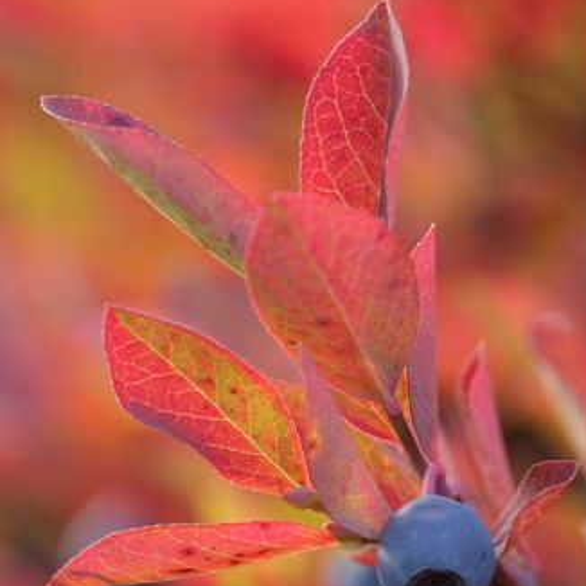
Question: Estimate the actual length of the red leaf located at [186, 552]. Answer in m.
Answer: 0.019 metres

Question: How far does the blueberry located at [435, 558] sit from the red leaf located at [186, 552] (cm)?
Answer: 1.8 centimetres

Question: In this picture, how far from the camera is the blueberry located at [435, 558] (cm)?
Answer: 13.5 centimetres

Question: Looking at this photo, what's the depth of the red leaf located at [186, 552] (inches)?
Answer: 5.6 inches

